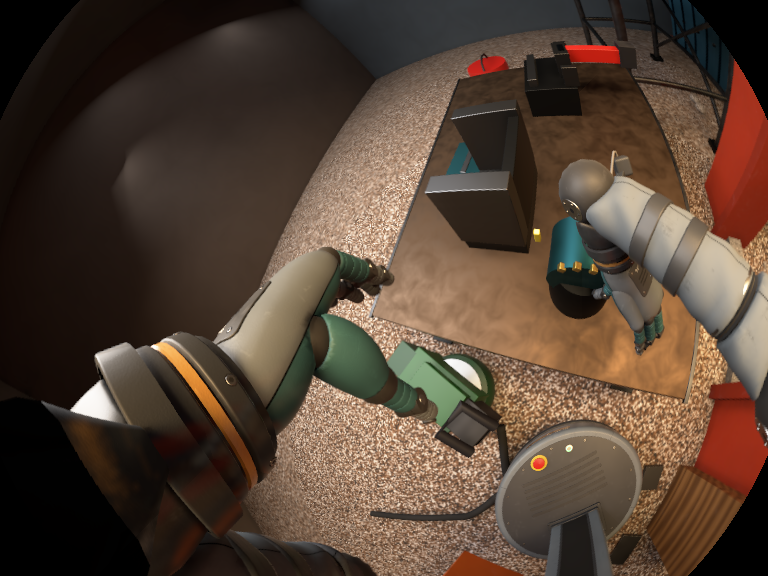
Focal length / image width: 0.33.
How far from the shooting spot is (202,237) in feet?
6.03

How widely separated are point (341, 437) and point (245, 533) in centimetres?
126.5

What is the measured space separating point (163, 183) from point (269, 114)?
4.192 feet

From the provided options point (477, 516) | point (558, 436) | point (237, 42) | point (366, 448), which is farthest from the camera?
point (237, 42)

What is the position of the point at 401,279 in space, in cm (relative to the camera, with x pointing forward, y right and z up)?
(72.4, 5.0, 2.4)

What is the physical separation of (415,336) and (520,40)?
3.00m

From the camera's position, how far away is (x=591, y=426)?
43.3 cm

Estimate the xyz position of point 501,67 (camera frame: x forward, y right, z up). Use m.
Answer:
(1.057, 0.757, 1.420)

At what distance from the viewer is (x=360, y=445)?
106.2 cm

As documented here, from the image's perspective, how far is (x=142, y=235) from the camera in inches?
55.21

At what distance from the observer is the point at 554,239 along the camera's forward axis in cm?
34.3

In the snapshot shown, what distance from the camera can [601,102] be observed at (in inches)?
17.83

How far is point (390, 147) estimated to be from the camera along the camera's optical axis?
1814 millimetres

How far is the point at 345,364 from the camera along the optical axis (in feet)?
0.32

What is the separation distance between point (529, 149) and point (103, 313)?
2.88m

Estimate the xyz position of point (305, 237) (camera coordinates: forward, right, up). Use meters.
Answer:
(2.080, -0.678, 0.436)

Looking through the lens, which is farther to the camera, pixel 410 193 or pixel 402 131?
pixel 402 131

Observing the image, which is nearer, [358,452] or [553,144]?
[553,144]

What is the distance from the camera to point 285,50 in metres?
1.84

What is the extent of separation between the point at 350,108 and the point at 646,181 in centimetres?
333.7

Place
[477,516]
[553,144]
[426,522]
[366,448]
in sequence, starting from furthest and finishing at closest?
1. [366,448]
2. [426,522]
3. [477,516]
4. [553,144]

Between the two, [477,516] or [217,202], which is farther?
[217,202]

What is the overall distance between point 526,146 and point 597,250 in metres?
0.39
